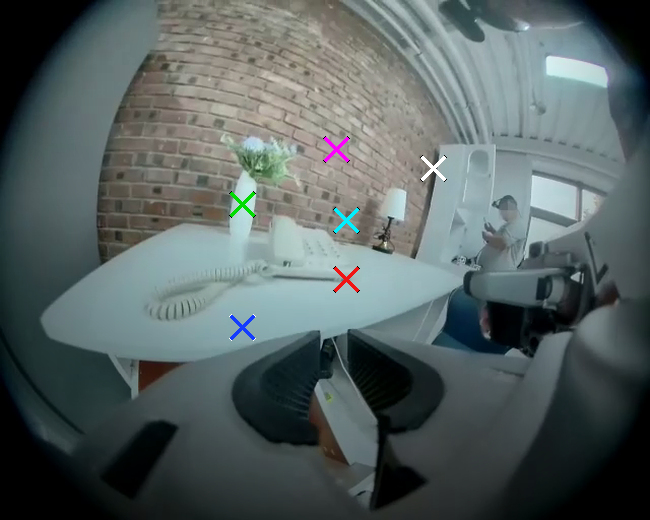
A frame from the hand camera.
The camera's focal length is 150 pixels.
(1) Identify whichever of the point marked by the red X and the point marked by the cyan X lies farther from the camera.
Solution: The point marked by the cyan X.
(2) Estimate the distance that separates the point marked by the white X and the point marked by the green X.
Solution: 69 inches.
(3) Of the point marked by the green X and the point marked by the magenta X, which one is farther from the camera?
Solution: The point marked by the magenta X.
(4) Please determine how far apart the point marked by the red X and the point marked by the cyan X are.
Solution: 26 inches.
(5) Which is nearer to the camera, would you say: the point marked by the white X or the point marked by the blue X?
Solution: The point marked by the blue X.
